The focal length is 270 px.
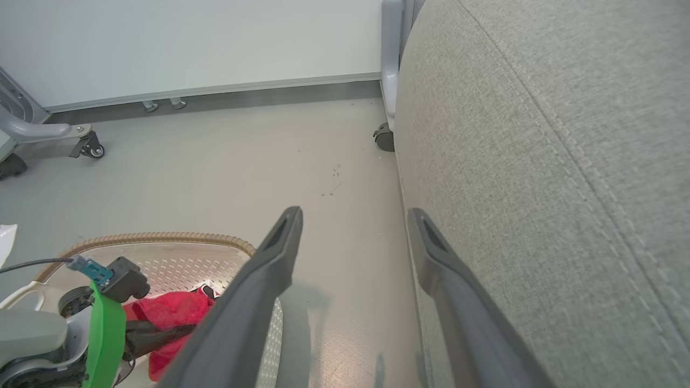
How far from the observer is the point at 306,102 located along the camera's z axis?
0.71 metres

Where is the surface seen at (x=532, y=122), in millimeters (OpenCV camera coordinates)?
(101, -38, 138)

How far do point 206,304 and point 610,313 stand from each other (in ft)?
1.30

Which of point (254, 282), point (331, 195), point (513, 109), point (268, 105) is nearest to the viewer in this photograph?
point (254, 282)

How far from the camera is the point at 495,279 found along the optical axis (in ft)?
0.44

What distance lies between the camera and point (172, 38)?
1.851 feet

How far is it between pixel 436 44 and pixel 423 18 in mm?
83

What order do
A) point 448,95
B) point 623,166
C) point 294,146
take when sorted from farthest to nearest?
point 294,146 → point 448,95 → point 623,166

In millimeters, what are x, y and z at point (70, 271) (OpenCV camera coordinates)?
(-343, 99, 318)

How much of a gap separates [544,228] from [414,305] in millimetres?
307

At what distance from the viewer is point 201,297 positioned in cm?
35.2

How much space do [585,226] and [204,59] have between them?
0.73m

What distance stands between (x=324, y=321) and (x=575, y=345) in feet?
1.10

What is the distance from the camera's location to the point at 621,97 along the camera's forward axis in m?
0.12

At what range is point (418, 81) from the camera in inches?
10.52

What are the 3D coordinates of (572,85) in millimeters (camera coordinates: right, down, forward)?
(119, -56, 133)

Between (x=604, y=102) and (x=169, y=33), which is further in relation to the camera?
(x=169, y=33)

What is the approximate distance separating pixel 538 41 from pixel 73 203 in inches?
33.38

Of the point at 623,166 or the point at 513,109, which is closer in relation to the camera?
the point at 623,166

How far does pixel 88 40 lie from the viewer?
558mm

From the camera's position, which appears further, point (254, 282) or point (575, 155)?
point (575, 155)

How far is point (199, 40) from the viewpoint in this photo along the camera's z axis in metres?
0.57

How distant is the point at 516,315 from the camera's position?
0.395ft
